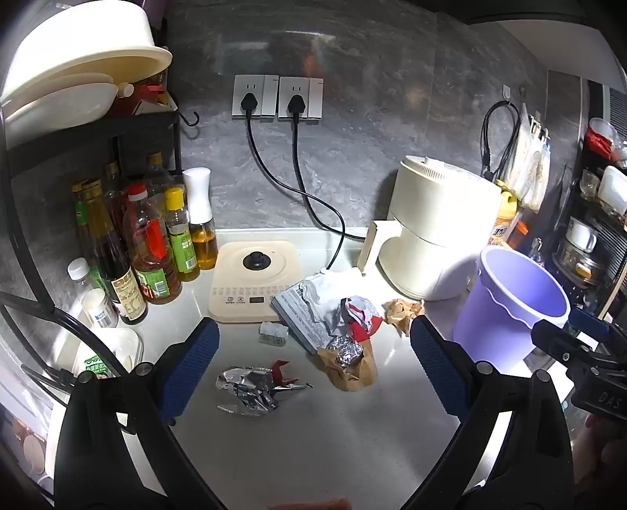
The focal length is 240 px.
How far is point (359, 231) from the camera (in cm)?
59.5
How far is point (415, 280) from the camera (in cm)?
42.9
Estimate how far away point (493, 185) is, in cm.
36.9
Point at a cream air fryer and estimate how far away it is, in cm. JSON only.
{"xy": [443, 213], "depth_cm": 35.4}
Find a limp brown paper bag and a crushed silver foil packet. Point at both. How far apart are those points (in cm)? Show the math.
Limp brown paper bag: pixel (360, 376), depth ≈ 28.6 cm
Crushed silver foil packet: pixel (349, 355), depth ≈ 30.5 cm
Gap across the image ≈ 2.8 cm
Depth gap = 30.5 - 28.6 = 1.9 cm
Straight-line distance = sqrt(gap across the image^2 + depth gap^2) = sqrt(2.8^2 + 1.9^2) = 3.4 cm
